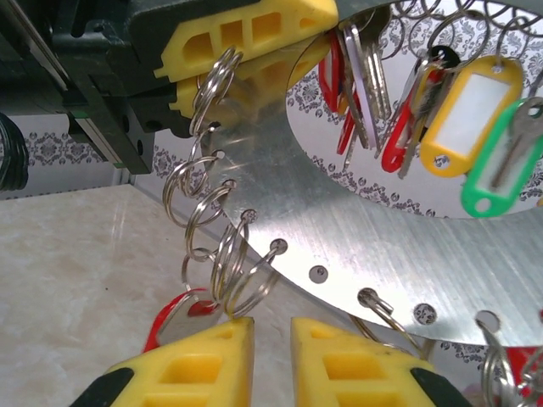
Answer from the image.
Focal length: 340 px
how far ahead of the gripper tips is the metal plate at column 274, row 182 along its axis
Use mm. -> 17 millimeters
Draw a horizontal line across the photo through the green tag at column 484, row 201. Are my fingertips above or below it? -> below
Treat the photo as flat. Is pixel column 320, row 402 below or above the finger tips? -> below
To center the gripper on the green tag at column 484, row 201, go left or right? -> right
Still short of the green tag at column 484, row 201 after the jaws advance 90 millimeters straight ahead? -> no
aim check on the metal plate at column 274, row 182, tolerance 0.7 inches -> no
